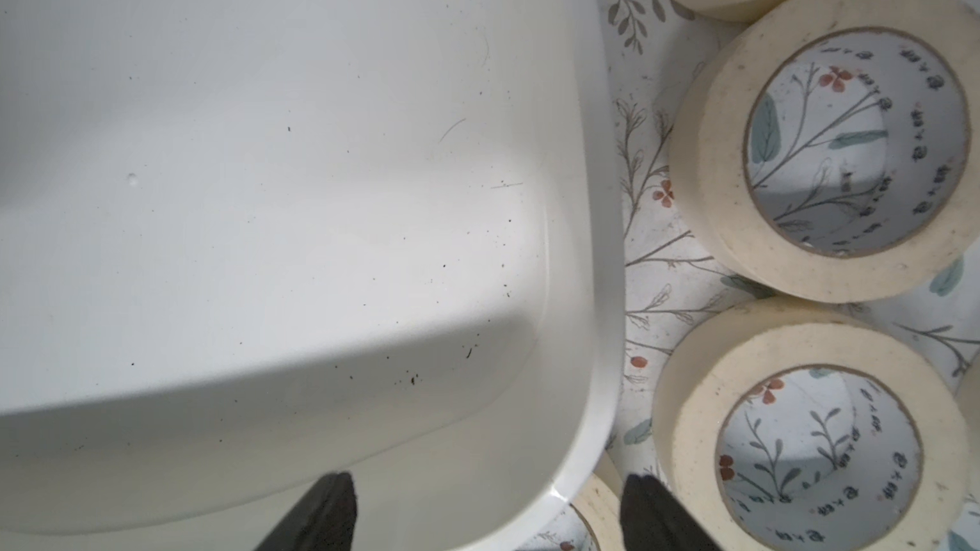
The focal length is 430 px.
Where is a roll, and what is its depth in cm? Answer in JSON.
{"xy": [845, 143], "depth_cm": 20.0}
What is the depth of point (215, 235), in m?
0.23
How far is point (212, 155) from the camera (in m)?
0.23
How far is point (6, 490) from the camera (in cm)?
23.9
